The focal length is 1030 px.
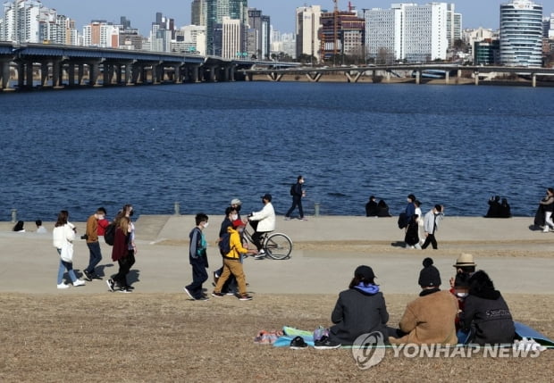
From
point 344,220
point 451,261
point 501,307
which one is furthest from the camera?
point 344,220

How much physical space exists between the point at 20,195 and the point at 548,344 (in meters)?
40.1

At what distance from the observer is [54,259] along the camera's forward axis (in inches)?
852

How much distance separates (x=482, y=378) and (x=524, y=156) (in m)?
64.4

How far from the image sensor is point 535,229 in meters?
28.2

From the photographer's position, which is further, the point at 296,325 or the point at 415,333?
the point at 296,325

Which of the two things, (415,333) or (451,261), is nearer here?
(415,333)

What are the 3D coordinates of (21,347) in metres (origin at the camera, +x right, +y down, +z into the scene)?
(-3.22, 1.97, 12.95)

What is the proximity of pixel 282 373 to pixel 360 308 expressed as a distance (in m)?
1.33

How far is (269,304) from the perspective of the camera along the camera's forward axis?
16844 millimetres

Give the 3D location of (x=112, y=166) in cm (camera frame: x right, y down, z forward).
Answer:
(-1017, -154, 6328)

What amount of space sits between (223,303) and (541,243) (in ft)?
39.4

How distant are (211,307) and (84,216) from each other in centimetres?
2705

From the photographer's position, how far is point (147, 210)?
44.7 metres

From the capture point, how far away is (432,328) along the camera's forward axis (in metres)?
12.2

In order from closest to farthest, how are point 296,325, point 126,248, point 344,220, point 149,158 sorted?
point 296,325
point 126,248
point 344,220
point 149,158

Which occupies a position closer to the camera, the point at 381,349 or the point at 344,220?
the point at 381,349

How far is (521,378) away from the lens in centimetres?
1141

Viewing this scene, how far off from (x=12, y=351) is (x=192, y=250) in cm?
486

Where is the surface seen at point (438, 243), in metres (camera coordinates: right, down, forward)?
(4.12, 1.32, 26.22)

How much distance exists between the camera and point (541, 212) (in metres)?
27.9

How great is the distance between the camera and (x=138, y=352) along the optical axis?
1271 centimetres

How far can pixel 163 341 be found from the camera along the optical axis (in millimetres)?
13422
